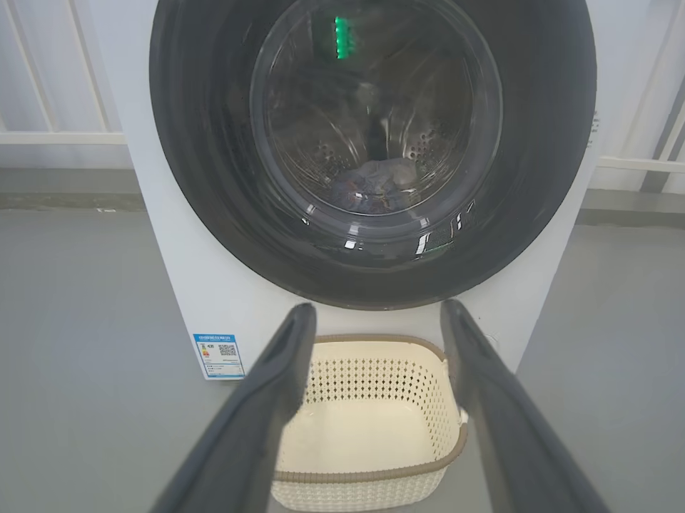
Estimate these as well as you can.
Depth to the spot at pixel (x=335, y=18), please.
[A] 0.112 metres
[B] 0.165 metres
[C] 0.244 metres
[D] 0.362 metres
-> [D]
How far is the spot at pixel (x=597, y=417) from where the picture was taken?
[A] 1.234 metres
[B] 0.561 metres
-> [B]
What depth would a depth sensor at the camera report for the spot at pixel (x=121, y=162)?
[A] 1.254 metres
[B] 1.922 metres
[C] 0.819 metres
[D] 0.534 metres
-> [A]
camera to the spot at pixel (x=421, y=173) distance pls
[A] 2.386 metres
[B] 1.381 metres
[C] 0.800 metres
[D] 0.463 metres
-> [D]
